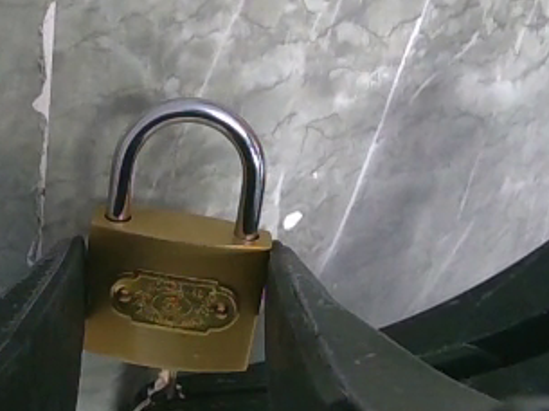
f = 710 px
(1) Measure the width of the brass padlock from the image. A rough figure will do.
Solution: Measured across, the brass padlock comes to 4 centimeters.
(2) How far is the silver shackle from where the picture was taken? A rough figure will do.
Solution: The silver shackle is at a depth of 13 centimeters.
(3) how far the silver shackle at pixel (180,110) from the brass padlock at pixel (177,278)
A rough figure will do.
Solution: From the silver shackle at pixel (180,110) to the brass padlock at pixel (177,278) it is 3 centimeters.
